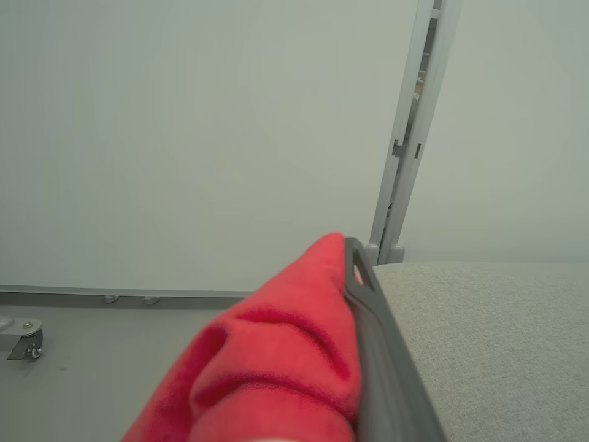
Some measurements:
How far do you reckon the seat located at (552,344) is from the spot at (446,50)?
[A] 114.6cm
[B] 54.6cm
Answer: [B] 54.6cm
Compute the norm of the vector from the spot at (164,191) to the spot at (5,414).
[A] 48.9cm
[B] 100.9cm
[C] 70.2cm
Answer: [A] 48.9cm
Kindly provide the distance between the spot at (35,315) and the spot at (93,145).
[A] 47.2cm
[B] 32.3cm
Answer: [A] 47.2cm
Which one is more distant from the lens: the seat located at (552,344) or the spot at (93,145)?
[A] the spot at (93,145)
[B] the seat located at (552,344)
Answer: [A] the spot at (93,145)
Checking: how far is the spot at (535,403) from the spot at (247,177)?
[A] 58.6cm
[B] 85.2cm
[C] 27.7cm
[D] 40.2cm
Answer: [A] 58.6cm
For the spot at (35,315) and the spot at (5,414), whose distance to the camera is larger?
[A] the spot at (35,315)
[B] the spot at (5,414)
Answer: [A] the spot at (35,315)
